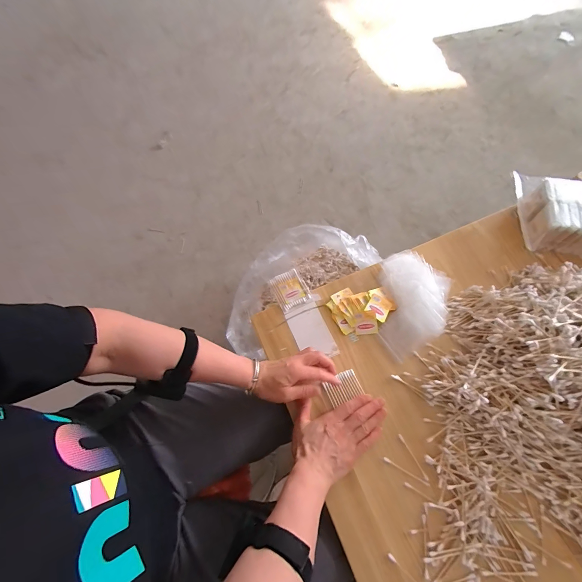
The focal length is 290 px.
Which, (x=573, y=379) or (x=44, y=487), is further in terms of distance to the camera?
(x=573, y=379)

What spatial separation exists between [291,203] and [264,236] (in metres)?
0.219

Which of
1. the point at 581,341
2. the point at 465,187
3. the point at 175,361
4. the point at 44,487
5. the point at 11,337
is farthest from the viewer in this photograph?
the point at 465,187

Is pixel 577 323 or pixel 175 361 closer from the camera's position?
pixel 175 361

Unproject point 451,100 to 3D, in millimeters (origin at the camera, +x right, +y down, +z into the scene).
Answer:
(807, -956, 1468)

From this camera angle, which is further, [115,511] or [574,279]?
[574,279]

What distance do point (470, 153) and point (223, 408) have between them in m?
1.488

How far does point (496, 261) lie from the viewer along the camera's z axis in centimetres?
61.7

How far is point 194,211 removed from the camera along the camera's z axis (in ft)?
4.313

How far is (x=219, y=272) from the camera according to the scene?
3.733 ft

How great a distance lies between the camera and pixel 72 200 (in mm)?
1480

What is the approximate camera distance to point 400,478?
0.420 metres

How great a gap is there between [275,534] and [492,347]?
0.404 m

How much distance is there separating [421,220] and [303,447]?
1071 mm

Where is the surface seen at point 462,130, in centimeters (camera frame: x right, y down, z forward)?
(82.0, -76.9, 139.6)

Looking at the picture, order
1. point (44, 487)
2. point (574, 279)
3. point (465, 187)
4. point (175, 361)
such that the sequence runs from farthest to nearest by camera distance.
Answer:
point (465, 187) > point (574, 279) > point (175, 361) > point (44, 487)

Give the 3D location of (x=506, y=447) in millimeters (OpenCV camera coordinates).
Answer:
(308, 224, 417)

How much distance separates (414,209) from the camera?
1.205 metres

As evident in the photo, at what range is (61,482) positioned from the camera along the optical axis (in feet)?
0.713

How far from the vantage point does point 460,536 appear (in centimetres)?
38.1

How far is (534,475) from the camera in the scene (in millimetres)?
408

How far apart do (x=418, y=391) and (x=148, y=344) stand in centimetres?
40.5

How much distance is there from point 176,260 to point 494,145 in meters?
1.509
